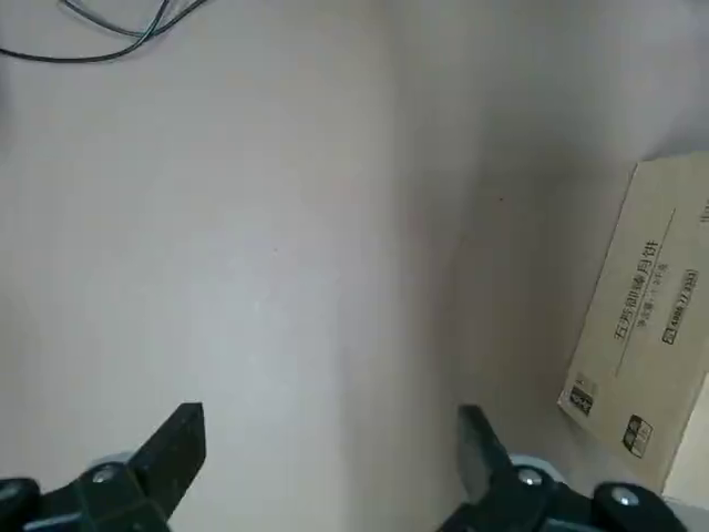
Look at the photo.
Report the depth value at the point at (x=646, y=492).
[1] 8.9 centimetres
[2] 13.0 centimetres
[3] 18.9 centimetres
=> [1]
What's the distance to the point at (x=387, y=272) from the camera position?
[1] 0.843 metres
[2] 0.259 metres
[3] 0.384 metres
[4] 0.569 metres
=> [4]
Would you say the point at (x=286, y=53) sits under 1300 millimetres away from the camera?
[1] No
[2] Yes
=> [2]
